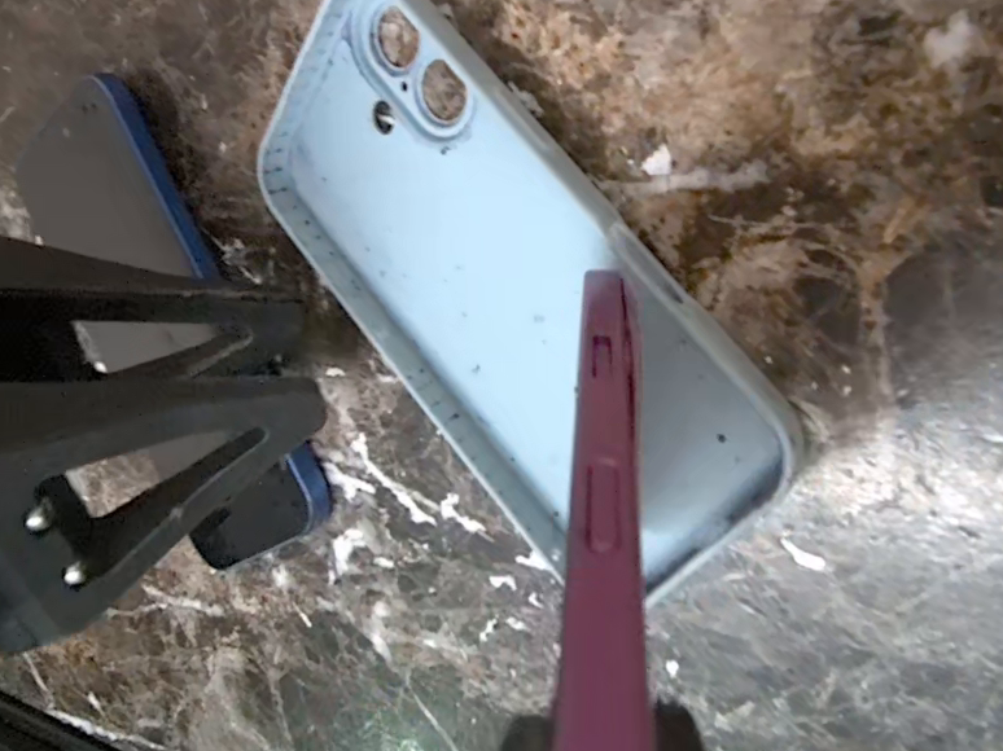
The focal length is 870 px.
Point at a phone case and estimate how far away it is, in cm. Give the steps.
Location: (445, 216)
Edge pixels: (298, 57), (717, 541)
Span in pixels = sqrt((717 - 298)^2 + (541 - 57)^2) = 640 px
Physical span ≈ 14.9 cm
Depth = focal length * physical span / span in pixels = 870 * 14.9 / 640 = 20.3 cm
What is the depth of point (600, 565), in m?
0.09
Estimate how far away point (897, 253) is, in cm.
16.5
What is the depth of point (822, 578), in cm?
18.8
